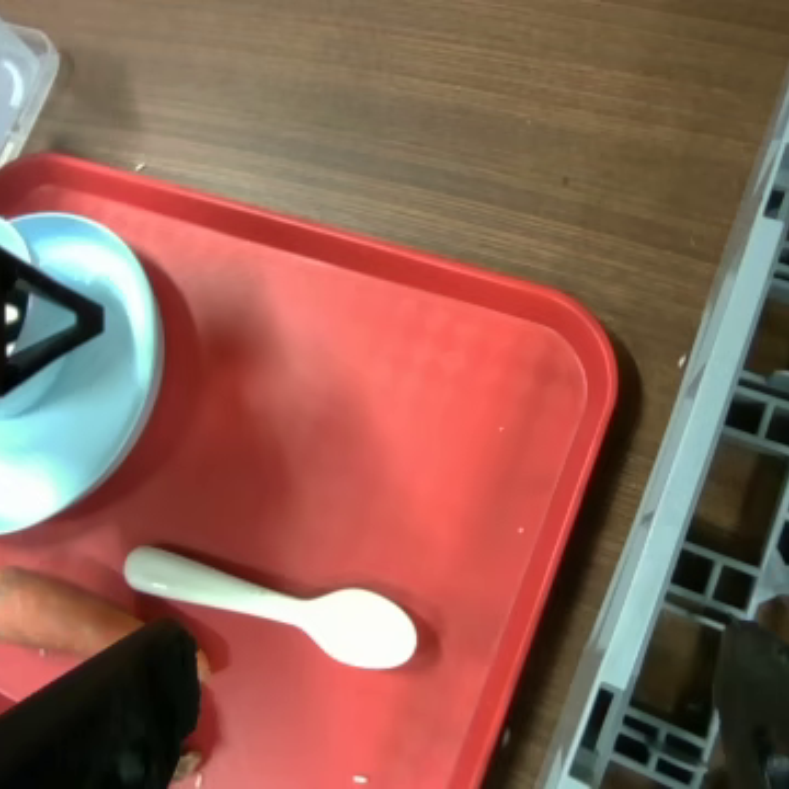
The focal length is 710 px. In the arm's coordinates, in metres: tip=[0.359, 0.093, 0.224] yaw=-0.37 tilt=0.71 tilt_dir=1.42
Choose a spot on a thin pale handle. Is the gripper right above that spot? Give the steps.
Thin pale handle: at (169, 577)
Spot straight below the gripper: (552, 606)
Gap right in the picture: about -0.188 m
Gap up in the picture: about 0.011 m
Picture right, in the arm's axes = (cos(yaw), sin(yaw)) = (cos(-0.37), sin(-0.37)) = (0.932, -0.362)
Picture up, in the arm's axes = (-sin(yaw), cos(yaw)) = (0.362, 0.932)
Move = gap right * picture right + gap up * picture up = -0.188 * (0.932, -0.362) + 0.011 * (0.362, 0.932) = (-0.171, 0.078) m
Target = tip + move = (0.359, 0.093) + (-0.171, 0.078) = (0.188, 0.171) m
Distance to move = sqrt((-0.171)^2 + 0.078^2) = 0.188 m
Lined up (within 0.02 m)? 0.188 >= 0.02, so no
